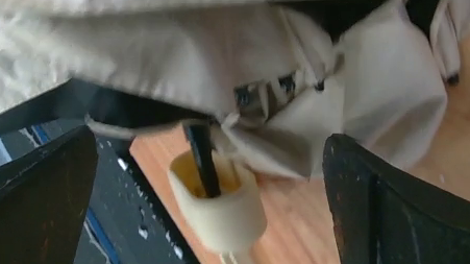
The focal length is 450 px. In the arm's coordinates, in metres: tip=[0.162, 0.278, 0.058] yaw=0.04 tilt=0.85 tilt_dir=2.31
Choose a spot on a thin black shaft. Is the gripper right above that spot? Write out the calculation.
Thin black shaft: at (200, 149)
Spot straight below the gripper: (235, 124)
Gap right in the image ≈ -0.009 m
Gap up in the image ≈ -0.010 m
Image right, in the arm's axes = (cos(yaw), sin(yaw)) = (cos(0.04), sin(0.04)) = (0.999, 0.040)
Image up, in the arm's axes = (-sin(yaw), cos(yaw)) = (-0.040, 0.999)
Move = gap right · image right + gap up · image up = -0.009 · (0.999, 0.040) + (-0.010) · (-0.040, 0.999) = (-0.009, -0.010) m
Target = tip + move = (0.162, 0.278) + (-0.009, -0.010) = (0.153, 0.268) m
Distance to move = √((-0.009)² + (-0.010)²) = 0.013 m
Lined up (within 0.02 m)? 0.013 < 0.02, so yes
